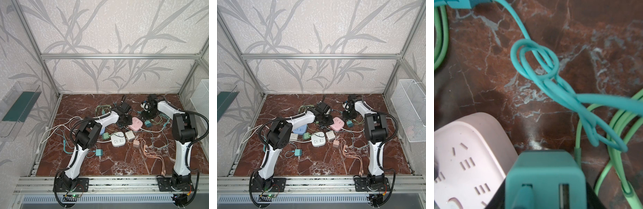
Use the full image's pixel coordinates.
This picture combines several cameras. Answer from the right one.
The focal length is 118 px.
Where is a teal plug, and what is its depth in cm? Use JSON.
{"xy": [545, 168], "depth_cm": 6.0}
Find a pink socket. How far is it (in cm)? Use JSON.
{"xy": [465, 159], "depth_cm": 10.1}
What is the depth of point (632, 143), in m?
0.098
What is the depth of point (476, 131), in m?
0.094
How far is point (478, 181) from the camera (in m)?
0.103
